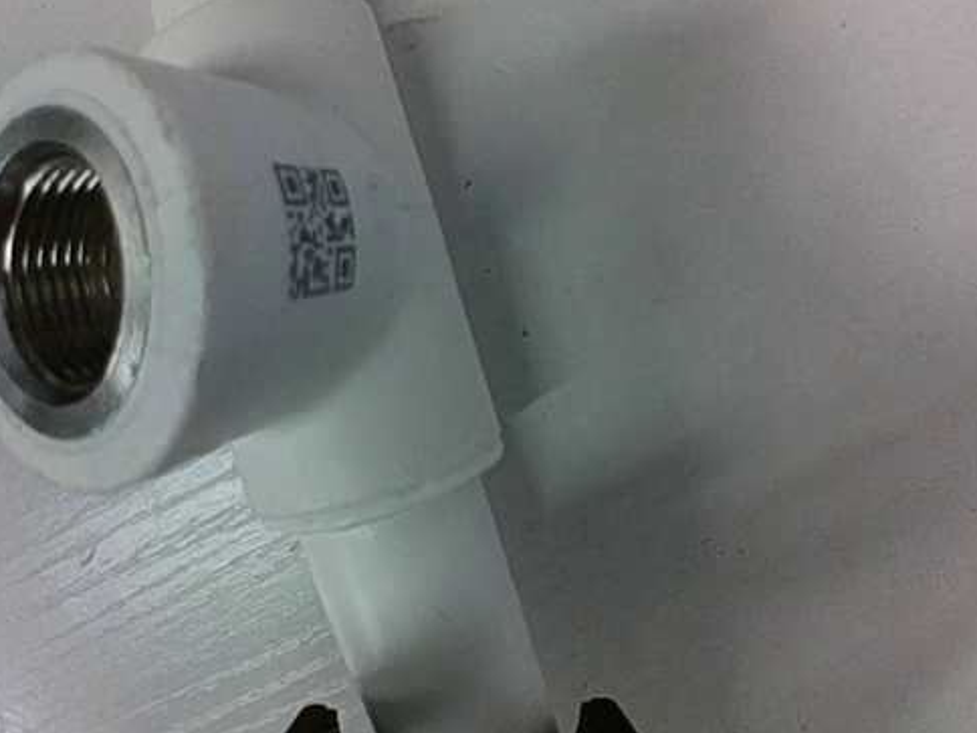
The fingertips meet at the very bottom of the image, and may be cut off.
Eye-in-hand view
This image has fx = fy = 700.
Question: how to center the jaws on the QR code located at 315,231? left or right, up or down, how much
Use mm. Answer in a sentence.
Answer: Aligning the claw with the QR code located at 315,231 in the end effector's frame takes 15 mm to the left and 73 mm up.

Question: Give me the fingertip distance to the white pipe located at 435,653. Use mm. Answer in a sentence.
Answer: From the end effector fingertips to the white pipe located at 435,653 it is 22 mm.

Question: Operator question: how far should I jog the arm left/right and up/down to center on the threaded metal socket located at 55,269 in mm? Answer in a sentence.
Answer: In the plane at right angles to the fingers, the tool must move to align with the threaded metal socket located at 55,269 by 37 mm to the left and 73 mm up.

